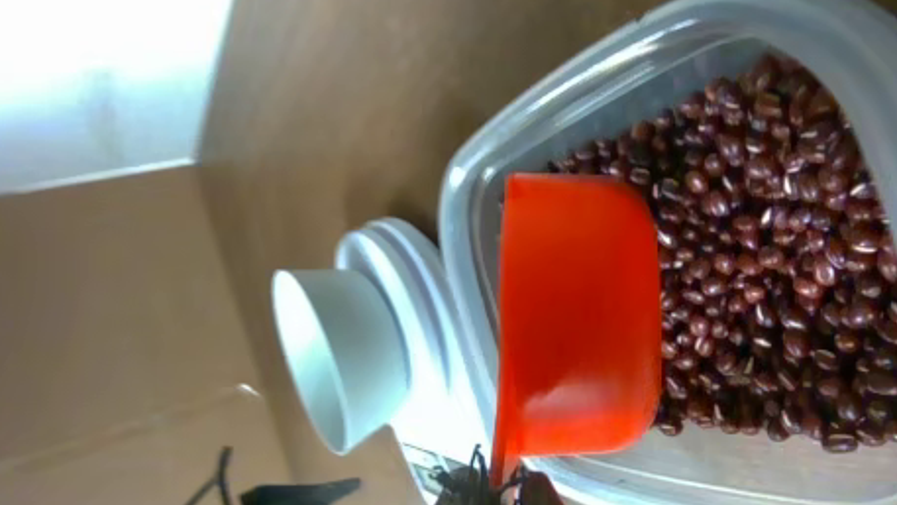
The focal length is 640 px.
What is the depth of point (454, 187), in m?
0.210
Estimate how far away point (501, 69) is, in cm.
30.1
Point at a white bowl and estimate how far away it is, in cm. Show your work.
Pixel: (344, 350)
Edges: (317, 271), (371, 433)
Span in pixels = sqrt((371 - 317)^2 + (433 - 271)^2) = 171 px
Physical span ≈ 10.2 cm
Distance = focal length * physical span / span in pixels = 640 * 10.2 / 171 = 38.2 cm
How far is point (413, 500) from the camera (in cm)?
57.9
